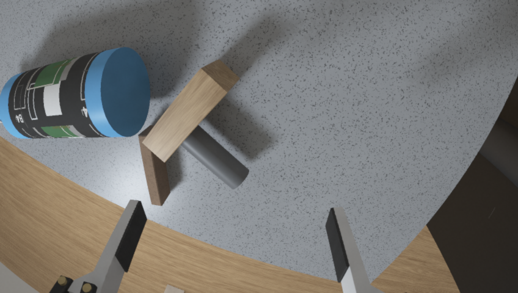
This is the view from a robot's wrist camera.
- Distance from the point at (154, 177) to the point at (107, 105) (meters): 0.088
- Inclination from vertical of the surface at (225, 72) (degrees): 0
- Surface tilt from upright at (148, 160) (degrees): 89
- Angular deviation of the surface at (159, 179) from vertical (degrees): 1
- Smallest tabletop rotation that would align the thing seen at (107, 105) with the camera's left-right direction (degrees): 2
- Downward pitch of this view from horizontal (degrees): 64
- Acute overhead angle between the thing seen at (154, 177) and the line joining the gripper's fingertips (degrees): 90
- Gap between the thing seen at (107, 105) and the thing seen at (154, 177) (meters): 0.007
